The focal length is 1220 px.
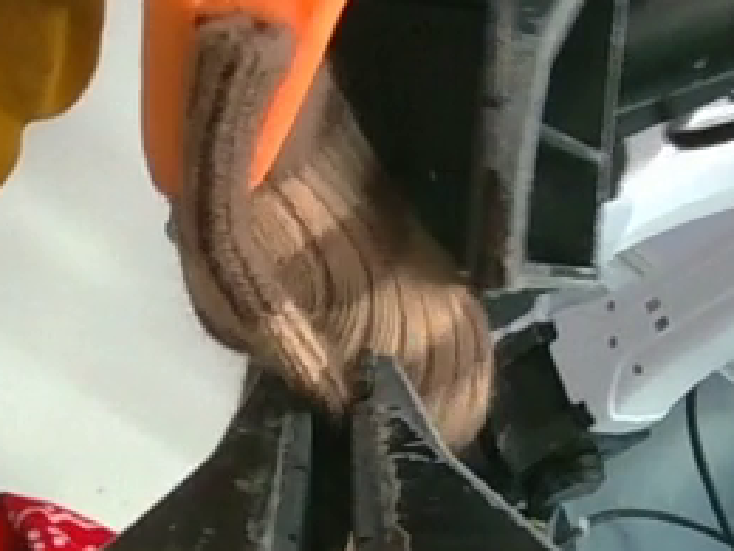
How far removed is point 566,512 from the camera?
2.562 ft

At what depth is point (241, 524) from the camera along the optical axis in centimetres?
9.2

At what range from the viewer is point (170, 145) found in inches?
4.95

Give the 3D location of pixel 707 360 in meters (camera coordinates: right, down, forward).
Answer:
(0.167, 0.041, 0.600)

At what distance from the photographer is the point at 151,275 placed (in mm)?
693

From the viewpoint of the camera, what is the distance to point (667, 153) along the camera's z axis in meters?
0.382

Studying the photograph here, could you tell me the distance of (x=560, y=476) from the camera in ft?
2.085

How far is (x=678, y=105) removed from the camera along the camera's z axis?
0.340 meters

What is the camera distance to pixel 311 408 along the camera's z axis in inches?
4.89

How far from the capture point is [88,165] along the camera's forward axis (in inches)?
27.95
